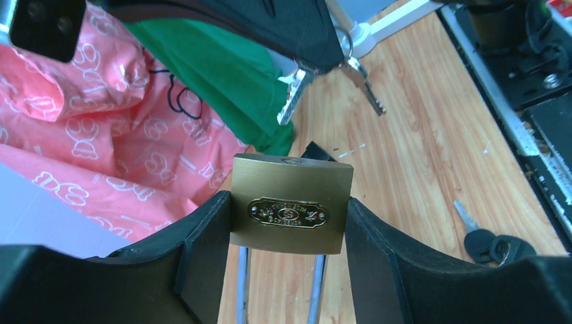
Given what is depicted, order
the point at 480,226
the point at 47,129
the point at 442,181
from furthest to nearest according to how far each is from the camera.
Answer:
the point at 47,129 → the point at 442,181 → the point at 480,226

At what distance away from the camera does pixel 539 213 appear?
0.24m

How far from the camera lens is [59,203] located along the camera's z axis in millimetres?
595

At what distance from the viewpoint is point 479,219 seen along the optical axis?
26.3 centimetres

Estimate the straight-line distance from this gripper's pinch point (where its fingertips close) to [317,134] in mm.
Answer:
339

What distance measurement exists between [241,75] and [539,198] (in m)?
0.32

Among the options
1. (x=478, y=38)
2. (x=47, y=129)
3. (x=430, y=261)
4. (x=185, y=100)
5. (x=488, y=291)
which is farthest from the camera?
(x=185, y=100)

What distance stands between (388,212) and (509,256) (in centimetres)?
11.9

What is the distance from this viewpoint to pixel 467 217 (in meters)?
0.27

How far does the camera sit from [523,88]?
0.950ft

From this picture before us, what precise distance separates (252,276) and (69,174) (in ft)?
0.95

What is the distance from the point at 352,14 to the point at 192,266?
0.65m

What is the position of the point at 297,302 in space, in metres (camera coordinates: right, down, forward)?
(0.007, 0.163, 0.343)

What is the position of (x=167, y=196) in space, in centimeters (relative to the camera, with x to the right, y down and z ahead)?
(-20.0, 5.0, 47.0)

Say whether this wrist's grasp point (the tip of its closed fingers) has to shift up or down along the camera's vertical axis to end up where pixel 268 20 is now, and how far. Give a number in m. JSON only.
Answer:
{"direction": "up", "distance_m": 0.082}

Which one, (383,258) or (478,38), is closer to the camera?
(383,258)

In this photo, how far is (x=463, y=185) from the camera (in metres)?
0.29

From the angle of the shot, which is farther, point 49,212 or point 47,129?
point 49,212

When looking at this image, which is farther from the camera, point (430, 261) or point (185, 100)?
point (185, 100)

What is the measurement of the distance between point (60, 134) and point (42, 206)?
26.8 cm

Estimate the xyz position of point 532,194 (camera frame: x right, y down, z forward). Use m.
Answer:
(0.207, 0.025, 0.247)

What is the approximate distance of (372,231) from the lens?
97 millimetres

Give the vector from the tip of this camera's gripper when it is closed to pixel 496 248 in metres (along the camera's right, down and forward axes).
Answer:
(0.168, 0.049, 0.086)

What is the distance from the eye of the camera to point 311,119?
509 millimetres

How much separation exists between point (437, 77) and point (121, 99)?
1.500 ft

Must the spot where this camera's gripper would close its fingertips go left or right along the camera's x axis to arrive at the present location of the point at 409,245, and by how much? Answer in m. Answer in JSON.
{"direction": "right", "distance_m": 0.035}

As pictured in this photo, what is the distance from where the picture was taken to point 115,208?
42.9cm
